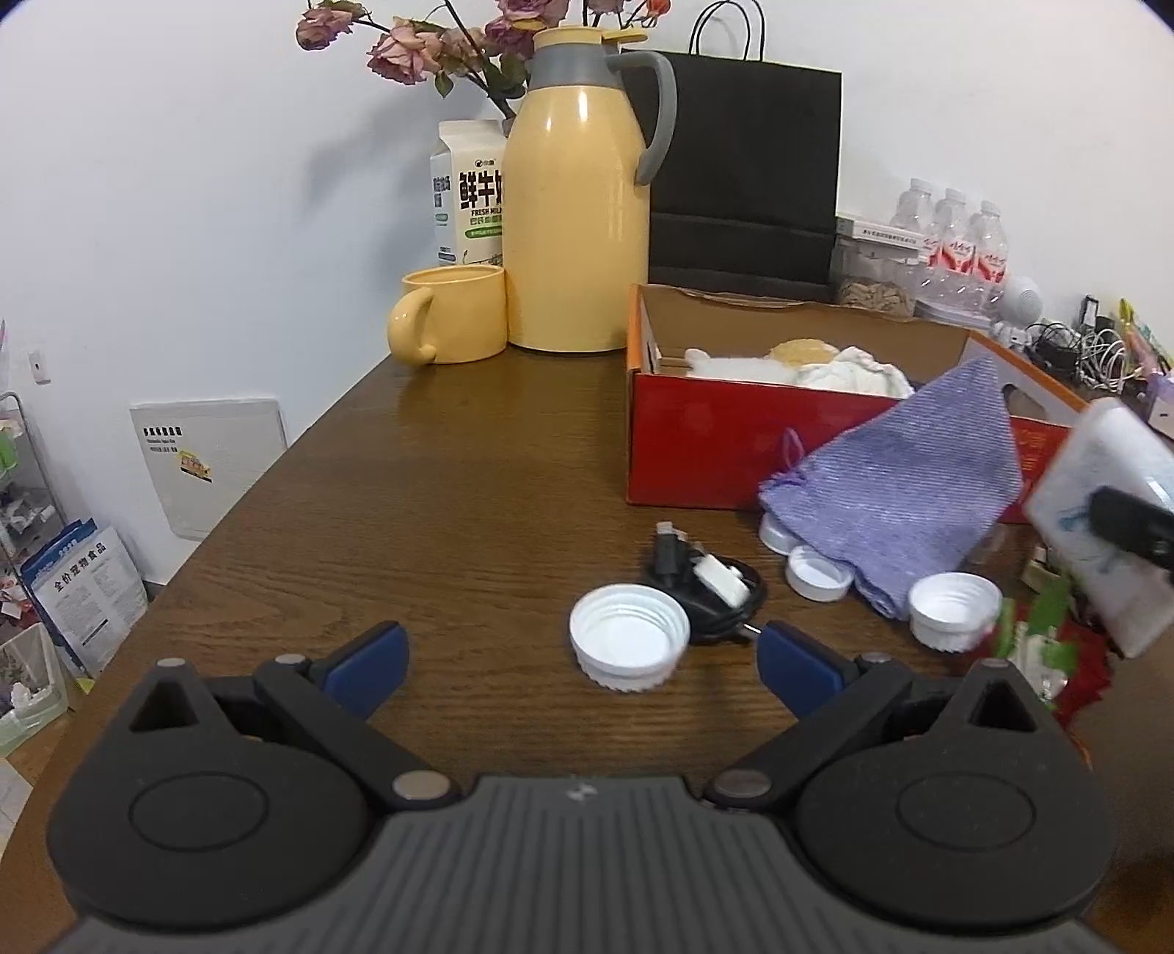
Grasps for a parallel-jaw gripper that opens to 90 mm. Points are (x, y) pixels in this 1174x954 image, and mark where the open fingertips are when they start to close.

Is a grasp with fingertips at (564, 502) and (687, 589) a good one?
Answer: No

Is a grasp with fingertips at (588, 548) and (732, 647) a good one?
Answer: No

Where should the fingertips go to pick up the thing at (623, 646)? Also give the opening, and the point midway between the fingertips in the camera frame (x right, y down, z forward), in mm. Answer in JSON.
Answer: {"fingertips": [[584, 584], [758, 675]], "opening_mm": 79, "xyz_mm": [31, 51, 199]}

